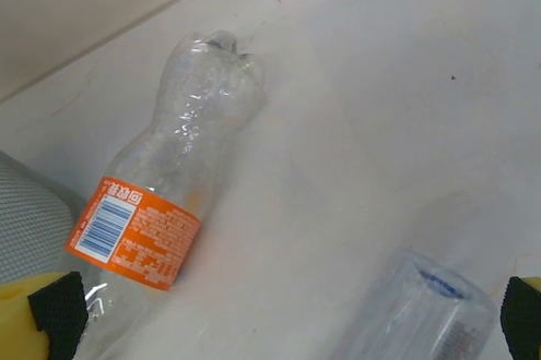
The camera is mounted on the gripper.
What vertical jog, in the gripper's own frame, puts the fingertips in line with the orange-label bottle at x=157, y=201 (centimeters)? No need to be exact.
7 centimeters down.
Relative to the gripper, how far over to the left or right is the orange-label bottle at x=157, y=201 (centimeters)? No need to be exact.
8 centimeters to the left.
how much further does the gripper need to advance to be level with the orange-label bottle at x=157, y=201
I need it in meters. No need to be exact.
Roughly 0.14 meters.
